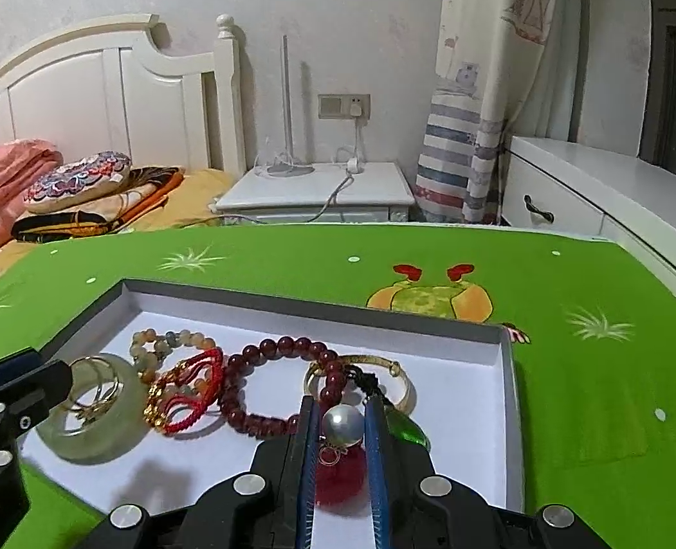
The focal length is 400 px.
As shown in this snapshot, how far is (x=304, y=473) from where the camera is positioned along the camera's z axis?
0.077m

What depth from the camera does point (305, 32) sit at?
1.153 metres

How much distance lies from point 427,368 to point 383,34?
125.6 centimetres

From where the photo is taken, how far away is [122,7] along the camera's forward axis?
3.519 feet

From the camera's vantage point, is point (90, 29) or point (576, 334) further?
point (90, 29)

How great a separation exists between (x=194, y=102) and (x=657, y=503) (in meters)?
1.482

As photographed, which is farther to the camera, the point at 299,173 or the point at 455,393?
the point at 299,173

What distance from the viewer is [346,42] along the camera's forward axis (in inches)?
45.98

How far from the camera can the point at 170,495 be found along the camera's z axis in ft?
0.534

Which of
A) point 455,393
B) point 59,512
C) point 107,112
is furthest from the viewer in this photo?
point 107,112

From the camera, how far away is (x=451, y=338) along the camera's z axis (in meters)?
0.239

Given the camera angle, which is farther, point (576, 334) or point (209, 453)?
point (576, 334)

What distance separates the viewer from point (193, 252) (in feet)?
1.328

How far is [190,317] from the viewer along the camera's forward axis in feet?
0.952

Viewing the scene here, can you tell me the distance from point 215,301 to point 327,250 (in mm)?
147

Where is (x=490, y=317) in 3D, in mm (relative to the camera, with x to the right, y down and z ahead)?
(118, 32, 292)

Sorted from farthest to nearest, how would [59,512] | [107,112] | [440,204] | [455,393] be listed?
1. [107,112]
2. [440,204]
3. [455,393]
4. [59,512]

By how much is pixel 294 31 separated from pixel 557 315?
1253 mm

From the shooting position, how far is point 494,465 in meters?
0.173

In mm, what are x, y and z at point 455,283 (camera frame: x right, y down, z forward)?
(102, 6, 335)

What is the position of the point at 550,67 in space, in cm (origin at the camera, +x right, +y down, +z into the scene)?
(47.0, -47.8, 71.4)

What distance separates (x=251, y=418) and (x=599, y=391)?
22.0cm

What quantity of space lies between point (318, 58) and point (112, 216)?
820 mm
